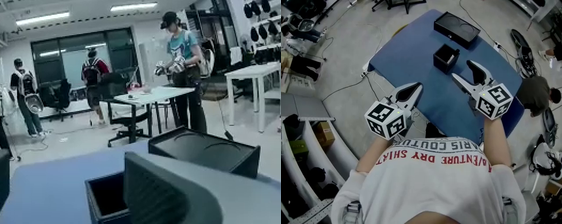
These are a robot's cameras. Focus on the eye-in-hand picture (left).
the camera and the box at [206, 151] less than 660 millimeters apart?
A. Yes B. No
A

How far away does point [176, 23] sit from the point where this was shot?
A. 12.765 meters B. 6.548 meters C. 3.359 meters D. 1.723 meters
D

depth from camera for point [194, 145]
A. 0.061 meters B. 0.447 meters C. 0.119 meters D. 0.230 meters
B

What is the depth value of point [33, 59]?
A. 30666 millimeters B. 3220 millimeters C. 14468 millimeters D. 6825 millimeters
B

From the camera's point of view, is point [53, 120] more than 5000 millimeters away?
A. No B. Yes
A

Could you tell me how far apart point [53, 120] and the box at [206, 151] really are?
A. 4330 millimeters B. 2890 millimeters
A

